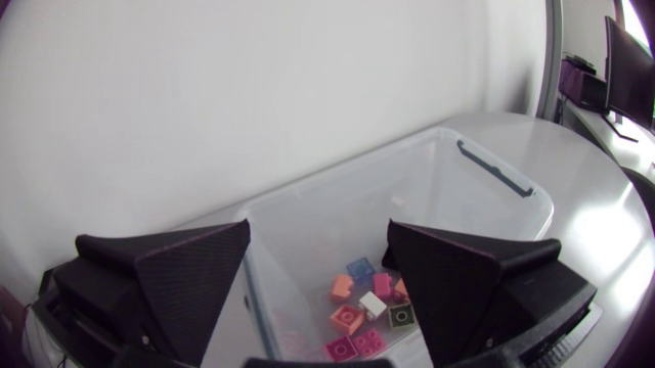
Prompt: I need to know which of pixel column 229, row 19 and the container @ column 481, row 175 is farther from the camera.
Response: Pixel column 229, row 19.

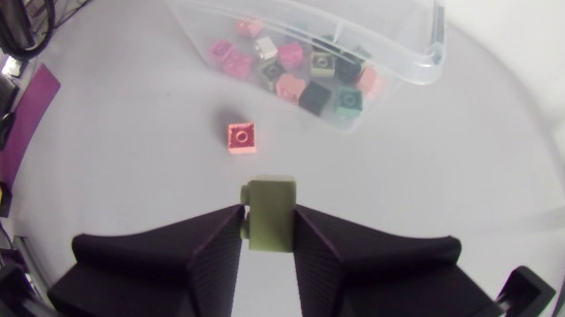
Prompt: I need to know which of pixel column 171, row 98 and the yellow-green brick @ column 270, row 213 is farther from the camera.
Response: Pixel column 171, row 98.

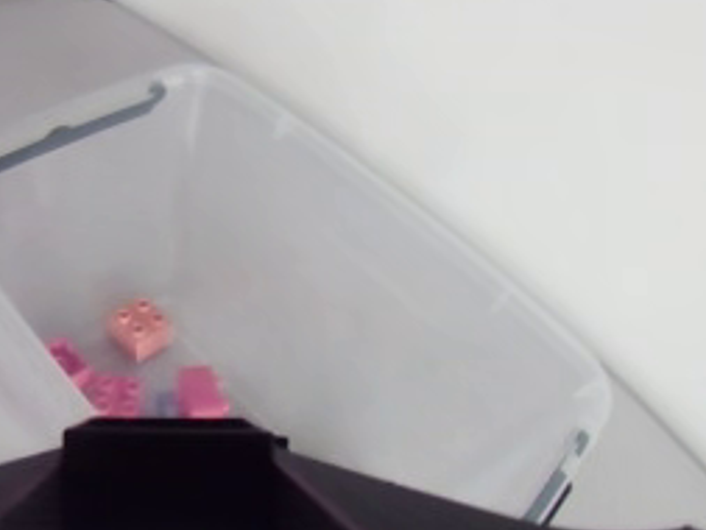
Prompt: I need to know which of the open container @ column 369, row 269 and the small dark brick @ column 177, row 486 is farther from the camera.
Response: The open container.

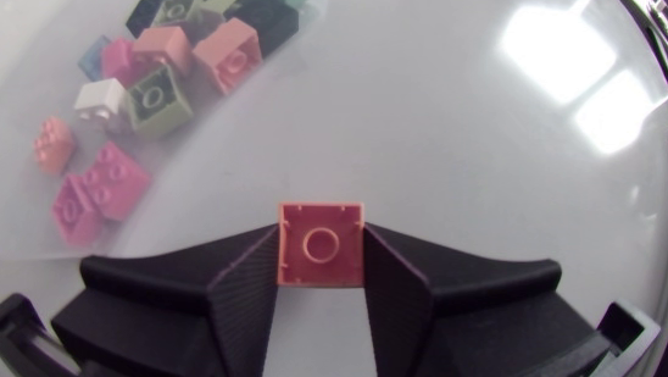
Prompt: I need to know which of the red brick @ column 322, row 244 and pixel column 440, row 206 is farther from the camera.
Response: Pixel column 440, row 206.

